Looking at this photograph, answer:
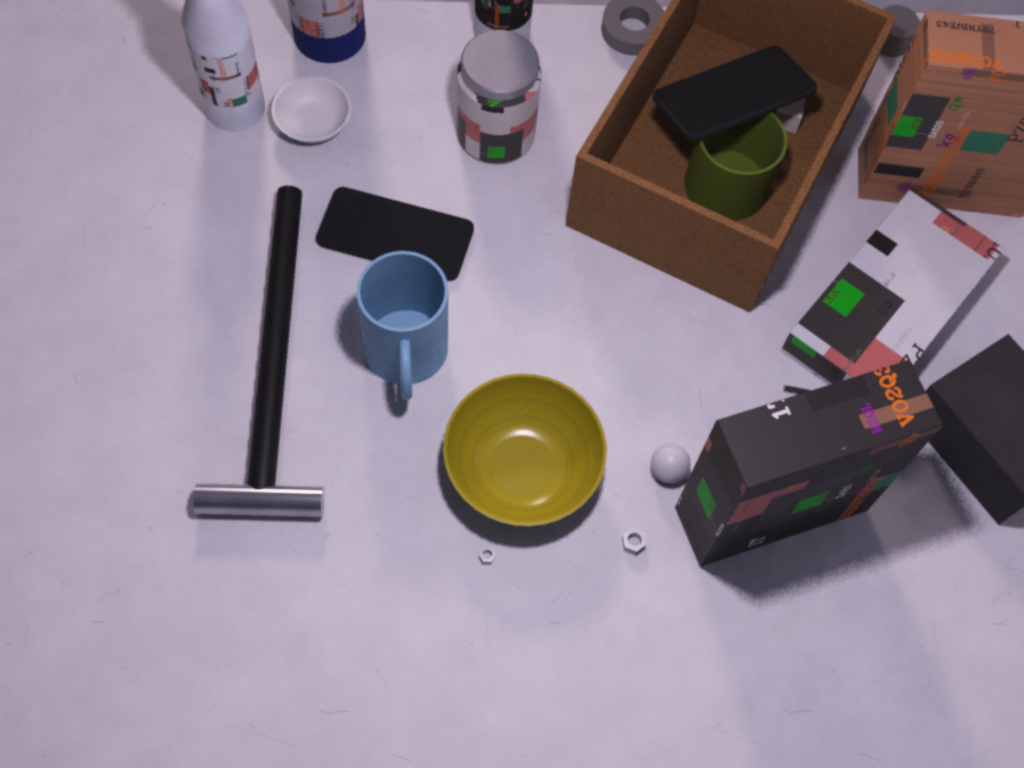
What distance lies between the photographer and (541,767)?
107.5 cm

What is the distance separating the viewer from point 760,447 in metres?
0.985

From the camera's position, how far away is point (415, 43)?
4.524 ft

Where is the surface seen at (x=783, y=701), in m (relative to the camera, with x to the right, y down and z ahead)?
(0.230, 0.269, 1.107)

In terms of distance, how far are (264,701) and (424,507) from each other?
0.214 m

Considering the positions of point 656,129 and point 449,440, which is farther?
point 656,129

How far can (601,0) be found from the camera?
7.357ft

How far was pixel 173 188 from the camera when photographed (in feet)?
4.235

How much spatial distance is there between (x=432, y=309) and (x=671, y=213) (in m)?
0.237

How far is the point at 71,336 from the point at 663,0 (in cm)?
137.4

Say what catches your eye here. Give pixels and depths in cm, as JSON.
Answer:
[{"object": "bowl", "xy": [525, 449], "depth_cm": 118.8}, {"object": "hammer", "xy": [270, 392], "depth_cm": 117.6}]

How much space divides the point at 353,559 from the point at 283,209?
13.80 inches

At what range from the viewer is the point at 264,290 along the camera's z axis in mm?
1248

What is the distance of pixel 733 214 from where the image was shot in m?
1.289

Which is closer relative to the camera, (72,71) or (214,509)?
(214,509)

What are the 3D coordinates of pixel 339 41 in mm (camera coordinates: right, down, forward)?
(-176, -350, 1336)

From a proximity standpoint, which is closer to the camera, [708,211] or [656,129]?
[708,211]

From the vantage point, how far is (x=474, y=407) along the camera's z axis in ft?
3.845
